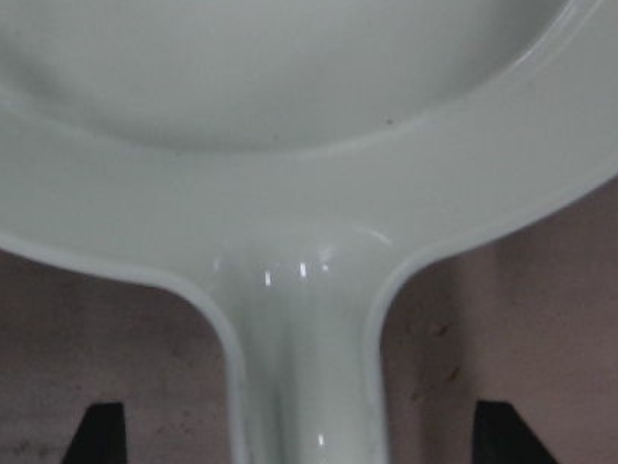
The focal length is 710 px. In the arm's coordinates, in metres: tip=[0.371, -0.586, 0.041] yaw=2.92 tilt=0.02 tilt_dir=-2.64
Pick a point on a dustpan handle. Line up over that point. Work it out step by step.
Dustpan handle: at (312, 420)
Going straight down, the gripper lands at: (298, 431)
Error right in the picture ≈ 0.000 m
Error up in the picture ≈ 0.017 m
Picture right, in the arm's axes = (cos(yaw), sin(yaw)) = (cos(2.92), sin(2.92)) = (-0.976, 0.220)
Picture up, in the arm's axes = (-sin(yaw), cos(yaw)) = (-0.220, -0.976)
Move = error right · picture right + error up · picture up = 0.000 · (-0.976, 0.220) + 0.017 · (-0.220, -0.976) = (-0.004, -0.017) m
Target = tip + move = (0.371, -0.586) + (-0.004, -0.017) = (0.367, -0.603) m
Length of the move = √((-0.004)² + (-0.017)²) = 0.017 m
Lined up before the move (within 0.02 m)? 0.017 < 0.02, so yes
